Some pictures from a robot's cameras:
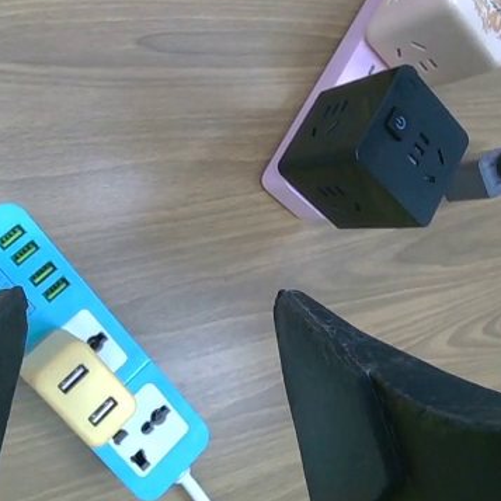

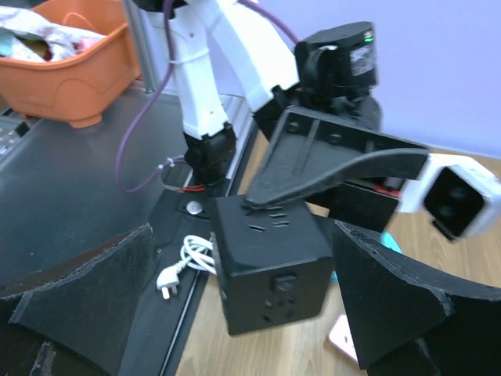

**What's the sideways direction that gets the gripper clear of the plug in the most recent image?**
right

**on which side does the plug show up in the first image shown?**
right

